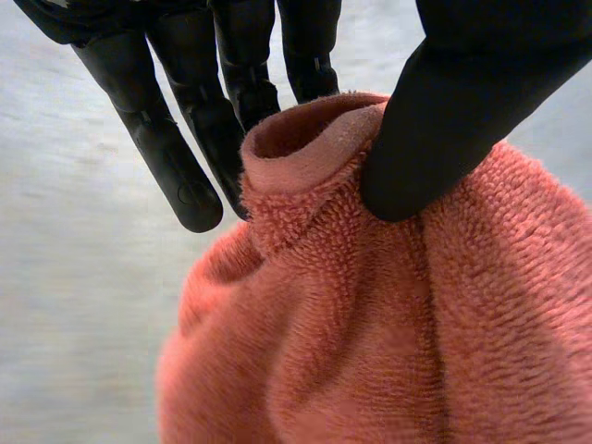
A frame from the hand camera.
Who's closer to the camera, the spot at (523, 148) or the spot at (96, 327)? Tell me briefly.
The spot at (96, 327) is closer to the camera.
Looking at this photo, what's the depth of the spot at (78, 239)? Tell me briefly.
The depth is 57.4 cm.
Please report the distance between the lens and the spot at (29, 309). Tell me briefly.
52.0 cm from the camera.
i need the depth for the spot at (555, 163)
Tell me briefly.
It's about 96.8 cm away.
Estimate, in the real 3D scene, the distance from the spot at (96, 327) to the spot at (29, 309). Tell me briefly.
Approximately 9.6 cm.
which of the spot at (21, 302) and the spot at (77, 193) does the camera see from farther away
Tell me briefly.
the spot at (77, 193)
